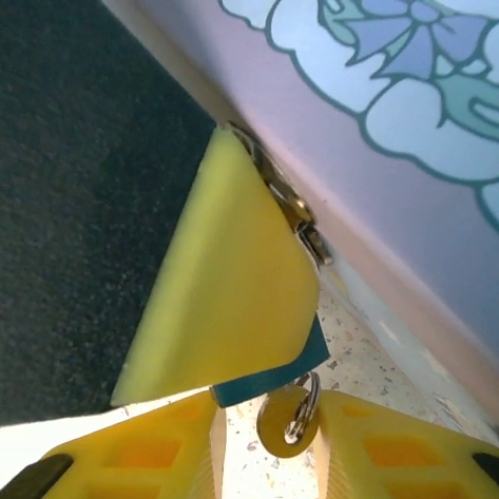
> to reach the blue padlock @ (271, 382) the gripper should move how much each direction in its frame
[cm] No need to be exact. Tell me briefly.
That's 0 centimetres right, 2 centimetres up and 1 centimetre back.
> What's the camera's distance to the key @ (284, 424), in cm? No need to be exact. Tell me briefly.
Estimated at 8 centimetres.
